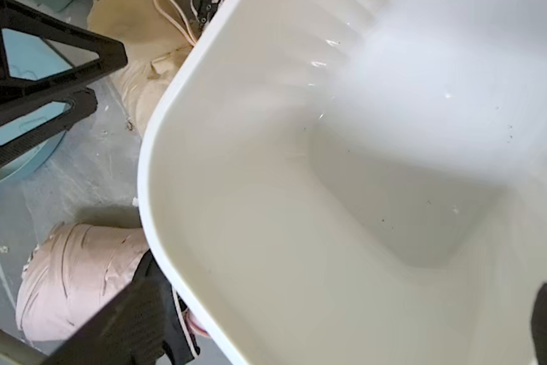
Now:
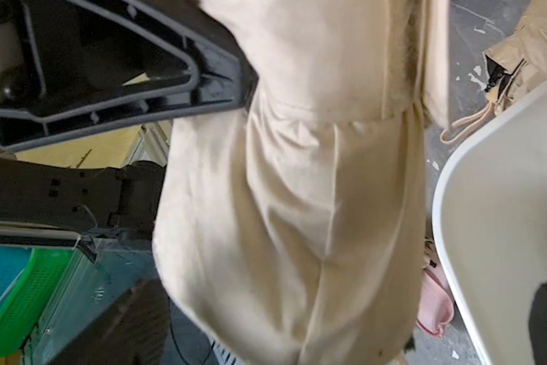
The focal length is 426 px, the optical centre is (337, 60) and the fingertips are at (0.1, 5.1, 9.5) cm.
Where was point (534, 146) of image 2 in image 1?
[260, 73]
